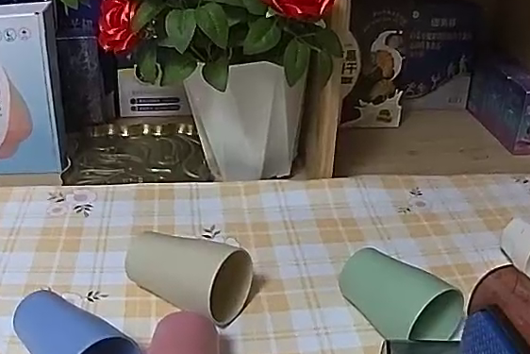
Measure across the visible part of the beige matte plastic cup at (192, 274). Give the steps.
Real size ≈ 12.0 cm
Opposite edges: (127, 252), (249, 293)
Apparent size = sqrt((249 - 127)^2 + (293 - 252)^2) = 129 px
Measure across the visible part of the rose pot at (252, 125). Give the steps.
Real size ≈ 13.2 cm
Opposite edges: (197, 126), (300, 116)
Apparent size = sqrt((300 - 197)^2 + (126 - 116)^2) = 103 px
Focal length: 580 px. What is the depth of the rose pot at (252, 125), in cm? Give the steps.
Depth = focal length * real size / apparent size = 580 * 13.2 / 103 = 74.3 cm
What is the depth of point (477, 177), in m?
0.759
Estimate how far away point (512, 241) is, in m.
0.561
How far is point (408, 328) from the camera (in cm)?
43.6
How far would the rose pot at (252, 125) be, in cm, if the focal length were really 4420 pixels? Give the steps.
Depth = focal length * real size / apparent size = 4420 * 13.2 / 103 = 566.4 cm
